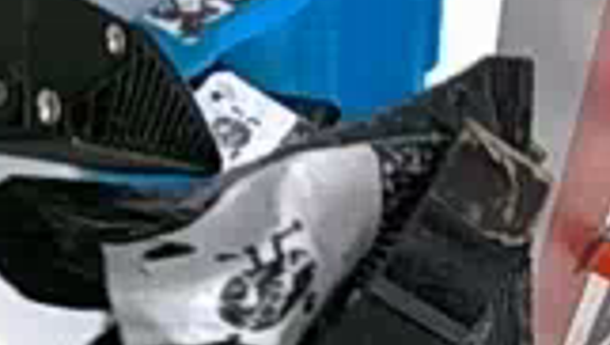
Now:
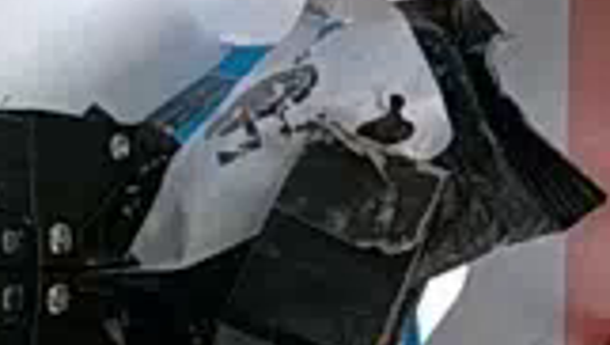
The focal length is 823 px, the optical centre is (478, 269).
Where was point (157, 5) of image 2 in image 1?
out of view
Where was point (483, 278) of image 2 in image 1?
hidden
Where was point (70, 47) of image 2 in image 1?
out of view
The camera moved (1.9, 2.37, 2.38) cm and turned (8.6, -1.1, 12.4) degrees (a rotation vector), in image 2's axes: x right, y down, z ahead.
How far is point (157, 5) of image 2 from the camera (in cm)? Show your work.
Same point in image 1: out of view, so can't triangulate
Depth ≈ 42.4 cm
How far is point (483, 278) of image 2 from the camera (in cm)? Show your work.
Same point in image 1: hidden, so can't triangulate
Depth ≈ 309.9 cm
